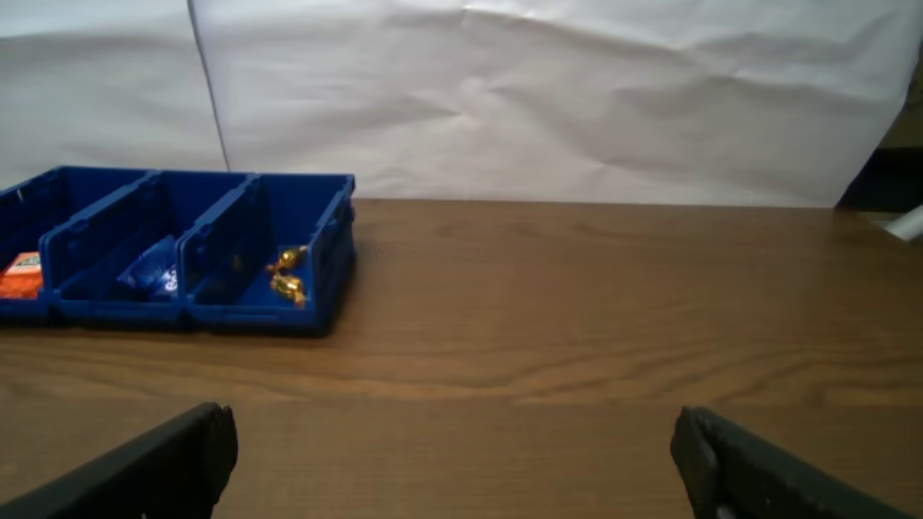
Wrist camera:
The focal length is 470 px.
### Can you see if the small gold foil-wrapped candy located at (x=286, y=286) is left of the fingertips?
Yes.

### Please estimate how far the small gold foil-wrapped candy located at (x=286, y=286) lies ahead of the gripper tips along its pointing axis. Use m. Digits only.
0.285

